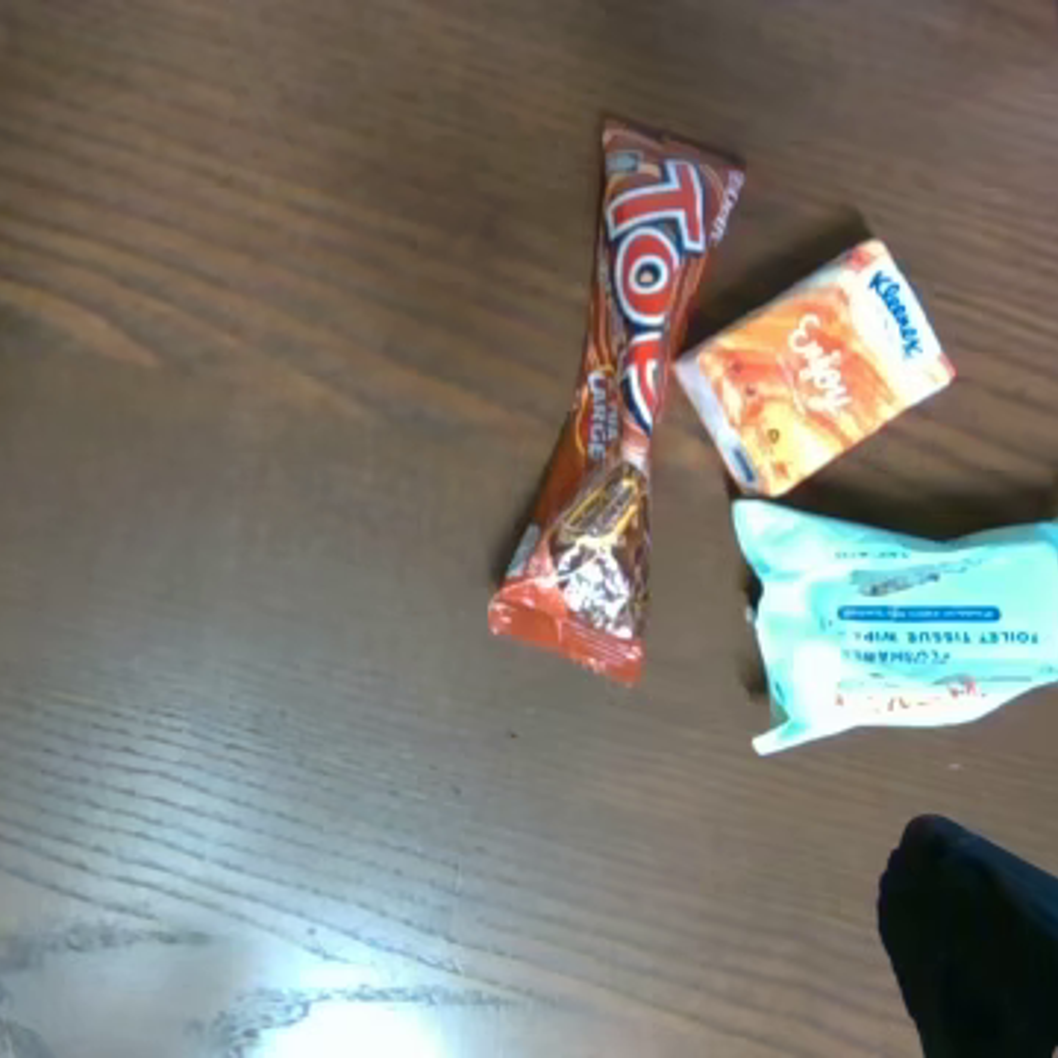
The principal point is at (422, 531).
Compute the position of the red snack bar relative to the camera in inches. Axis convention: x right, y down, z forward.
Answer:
[1.8, 0.8, 11.8]
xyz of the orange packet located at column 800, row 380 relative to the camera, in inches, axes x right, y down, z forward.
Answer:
[4.6, -1.9, 11.7]
